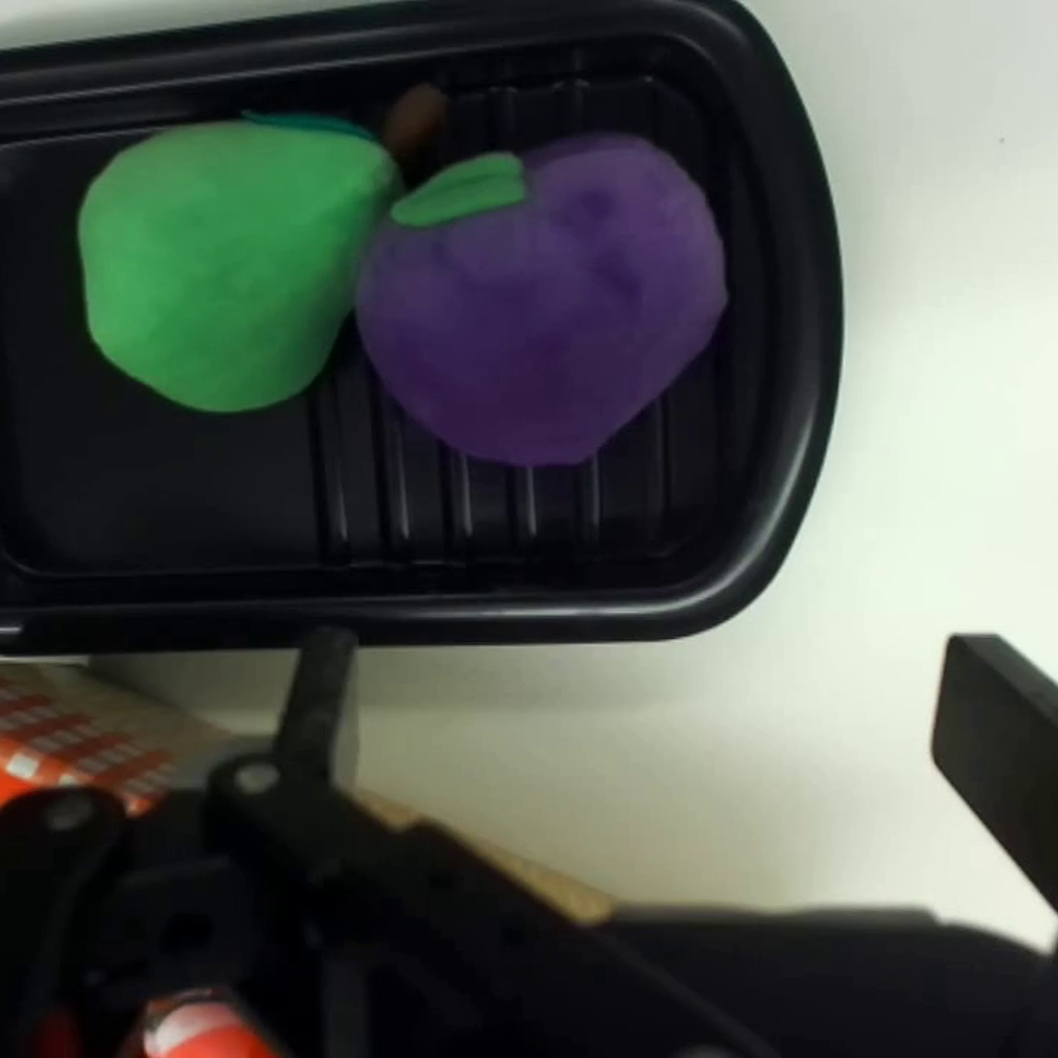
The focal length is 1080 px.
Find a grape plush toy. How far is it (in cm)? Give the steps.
Position in the image: (542, 291)
Edges: (406, 408), (678, 166)
Span in the image = sqrt((678 - 406)^2 + (408 - 166)^2) = 364 px
True span: about 7.5 cm
Distance = focal length * true span / span in the image = 1080 * 7.5 / 364 = 22.3 cm
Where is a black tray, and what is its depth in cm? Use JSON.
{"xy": [99, 519], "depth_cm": 30.4}
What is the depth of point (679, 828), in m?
0.298
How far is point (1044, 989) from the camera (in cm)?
7.7
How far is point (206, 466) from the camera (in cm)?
29.7
